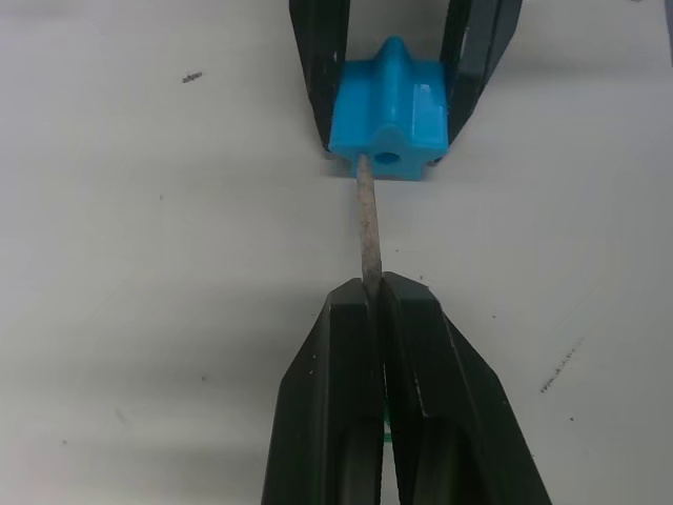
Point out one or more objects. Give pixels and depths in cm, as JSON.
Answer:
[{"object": "blue block", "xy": [387, 110], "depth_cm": 11.1}]

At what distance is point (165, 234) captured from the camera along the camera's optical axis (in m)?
0.139

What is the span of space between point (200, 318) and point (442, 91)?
100 millimetres

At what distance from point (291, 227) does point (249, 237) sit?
0.047 ft

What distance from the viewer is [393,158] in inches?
4.94

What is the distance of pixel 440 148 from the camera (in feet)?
0.376

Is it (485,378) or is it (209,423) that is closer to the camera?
(485,378)

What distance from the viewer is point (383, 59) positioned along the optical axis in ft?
0.381

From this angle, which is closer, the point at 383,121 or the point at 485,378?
the point at 485,378

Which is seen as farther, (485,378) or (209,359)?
(209,359)

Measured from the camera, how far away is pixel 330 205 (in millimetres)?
136

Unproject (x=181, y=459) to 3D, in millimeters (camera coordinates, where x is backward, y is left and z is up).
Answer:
(-118, 45, -61)

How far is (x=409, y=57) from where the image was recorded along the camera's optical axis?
118 millimetres

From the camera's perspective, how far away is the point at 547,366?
11.9cm

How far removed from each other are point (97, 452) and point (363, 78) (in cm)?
13.8

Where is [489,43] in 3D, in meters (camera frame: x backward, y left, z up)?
(-0.110, -0.041, 0.056)

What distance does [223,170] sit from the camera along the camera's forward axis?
143 mm

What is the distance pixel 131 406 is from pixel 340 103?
0.364 ft
